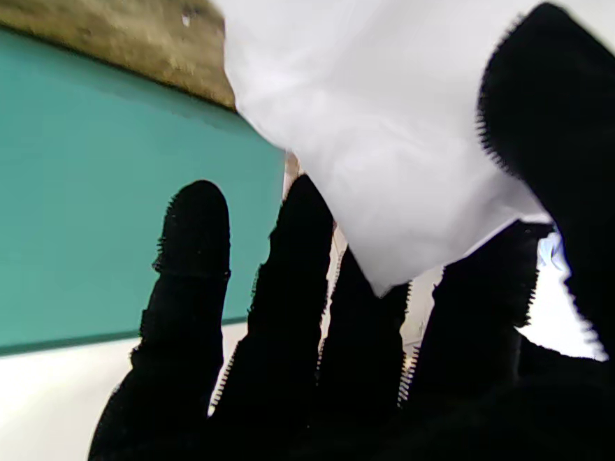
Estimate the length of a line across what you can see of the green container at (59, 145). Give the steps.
Physical span ≈ 14.4 cm
Opposite edges: (96, 62), (96, 340)
Span in pixels = 340 - 62 = 278 px
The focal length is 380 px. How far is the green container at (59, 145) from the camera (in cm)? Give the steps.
Distance = focal length * physical span / span in pixels = 380 * 14.4 / 278 = 19.7 cm
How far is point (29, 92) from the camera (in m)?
0.177
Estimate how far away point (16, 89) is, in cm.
17.3
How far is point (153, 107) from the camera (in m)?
0.220
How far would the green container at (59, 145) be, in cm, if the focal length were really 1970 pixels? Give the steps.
Distance = focal length * physical span / span in pixels = 1970 * 14.4 / 278 = 102.0 cm
